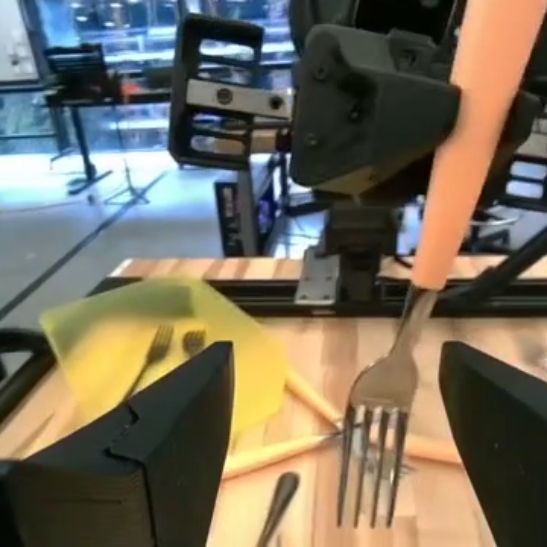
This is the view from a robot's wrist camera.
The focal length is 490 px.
Robot self-check: advance 5.2 centimeters in gripper direction; still short of the orange-handled silver fork near (502,22)? Return a boolean.
false
What planar move lines the claw up with the orange-handled silver fork near (502,22), no forward motion (centimetres)? A rough figure will do. Just the number. Use signs: + is right and down.
[+4, -7]
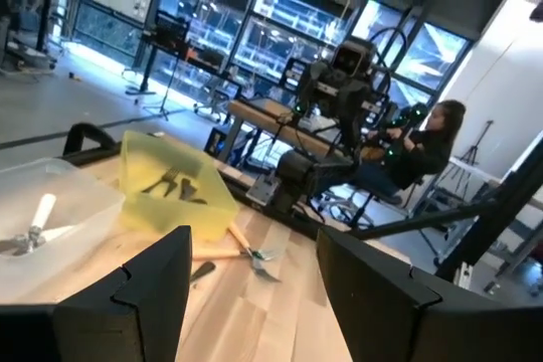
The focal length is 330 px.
Robot self-check: advance 22 centimeters in gripper direction; still short of the yellow bin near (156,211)? Return a boolean.
true
